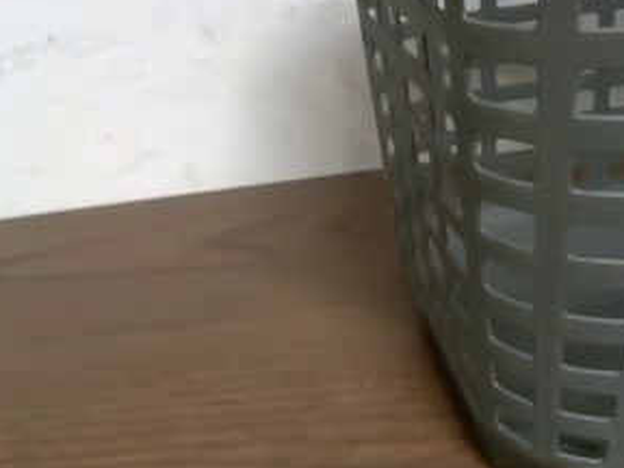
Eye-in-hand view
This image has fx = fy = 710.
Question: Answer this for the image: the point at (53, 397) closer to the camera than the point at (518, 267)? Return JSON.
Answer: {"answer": false}

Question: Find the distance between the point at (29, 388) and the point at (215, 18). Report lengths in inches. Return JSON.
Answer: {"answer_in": 12.5}

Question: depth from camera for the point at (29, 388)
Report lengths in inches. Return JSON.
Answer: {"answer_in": 15.8}

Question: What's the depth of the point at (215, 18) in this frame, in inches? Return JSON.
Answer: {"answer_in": 22.1}

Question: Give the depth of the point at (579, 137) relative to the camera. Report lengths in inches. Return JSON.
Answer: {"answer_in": 7.4}

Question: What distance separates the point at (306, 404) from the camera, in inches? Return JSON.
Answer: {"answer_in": 14.5}

